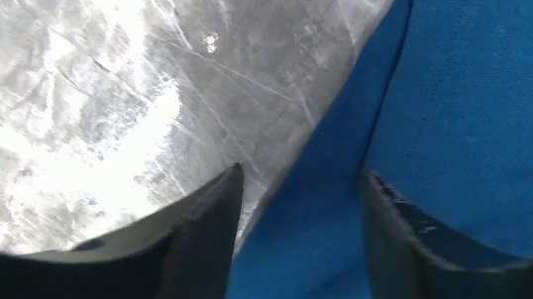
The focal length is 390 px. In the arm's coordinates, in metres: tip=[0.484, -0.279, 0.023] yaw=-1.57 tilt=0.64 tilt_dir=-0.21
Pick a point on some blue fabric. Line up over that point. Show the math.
Blue fabric: pixel (505, 125)
Where the gripper would land: (300, 176)
Gap right in the image: about 0.081 m
Gap up in the image: about 0.019 m
Image right, in the arm's axes = (cos(yaw), sin(yaw)) = (cos(-1.57), sin(-1.57)) = (0.001, -1.000)
Image up, in the arm's axes = (-sin(yaw), cos(yaw)) = (1.000, 0.001)
Move = gap right * image right + gap up * image up = 0.081 * (0.001, -1.000) + 0.019 * (1.000, 0.001) = (0.019, -0.081) m
Goal = tip + move = (0.484, -0.279) + (0.019, -0.081) = (0.503, -0.360) m
Length of the move = sqrt(0.019^2 + (-0.081)^2) = 0.083 m
Lined up before the move (within 0.02 m)? 0.083 >= 0.02, so no
